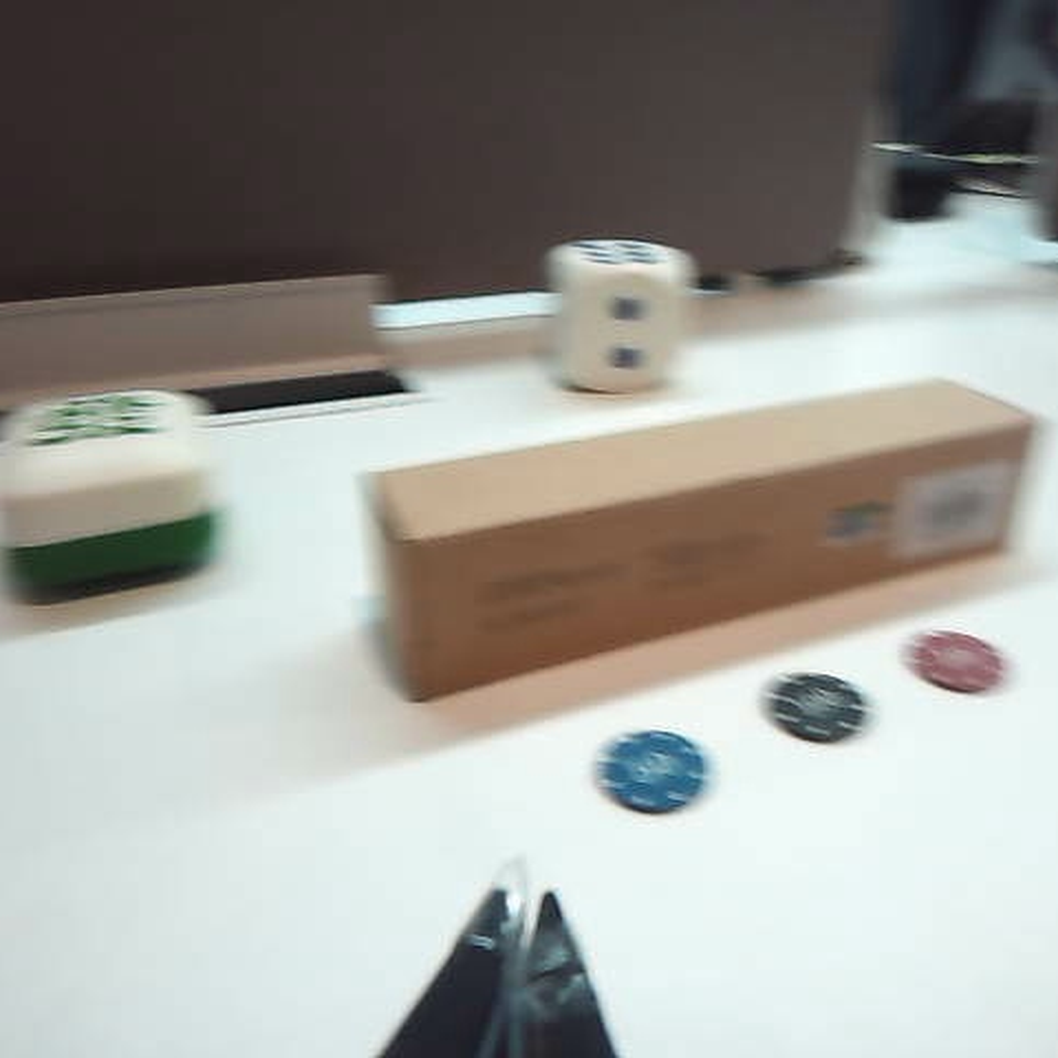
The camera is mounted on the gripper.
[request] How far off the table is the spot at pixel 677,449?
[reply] Its height is 6.6 centimetres.
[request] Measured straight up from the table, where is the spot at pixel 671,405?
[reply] Its height is 0.0 centimetres.
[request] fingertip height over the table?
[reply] The drop is 15.6 centimetres.
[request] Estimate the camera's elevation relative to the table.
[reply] It's 23.5 centimetres up.
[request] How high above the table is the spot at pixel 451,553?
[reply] Its height is 5.9 centimetres.
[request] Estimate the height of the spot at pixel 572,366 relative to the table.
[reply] It's 1.6 centimetres up.
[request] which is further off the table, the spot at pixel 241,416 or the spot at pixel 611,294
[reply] It's the spot at pixel 611,294.
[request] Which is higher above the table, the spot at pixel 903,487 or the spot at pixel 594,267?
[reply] The spot at pixel 594,267 is higher.
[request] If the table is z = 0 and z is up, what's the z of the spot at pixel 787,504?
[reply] It's 5.0 centimetres up.
